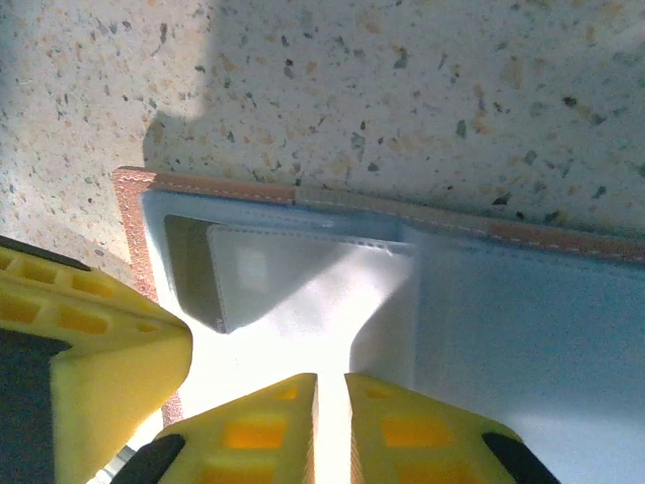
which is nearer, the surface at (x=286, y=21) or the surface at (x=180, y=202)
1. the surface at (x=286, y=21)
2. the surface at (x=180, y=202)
1. the surface at (x=286, y=21)
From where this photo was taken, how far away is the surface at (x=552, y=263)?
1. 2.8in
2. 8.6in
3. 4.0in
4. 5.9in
1. 2.8in
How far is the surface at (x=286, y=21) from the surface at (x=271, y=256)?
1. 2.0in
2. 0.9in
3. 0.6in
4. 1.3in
1. 2.0in
